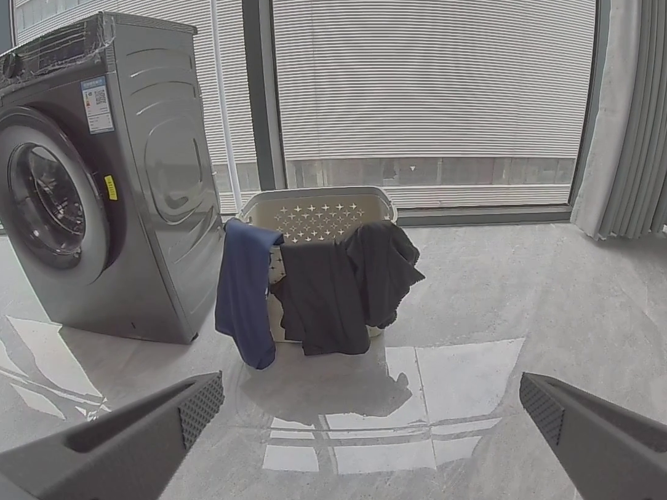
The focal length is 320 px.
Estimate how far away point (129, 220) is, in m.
0.610
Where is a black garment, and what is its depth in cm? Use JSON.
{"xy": [381, 251], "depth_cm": 66.3}
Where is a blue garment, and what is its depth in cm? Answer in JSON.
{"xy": [241, 306], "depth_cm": 65.1}
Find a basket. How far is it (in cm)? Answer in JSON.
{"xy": [315, 214], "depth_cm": 91.6}
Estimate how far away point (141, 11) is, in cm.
102.9
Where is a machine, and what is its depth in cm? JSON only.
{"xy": [89, 133], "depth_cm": 52.3}
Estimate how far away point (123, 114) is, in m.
0.539
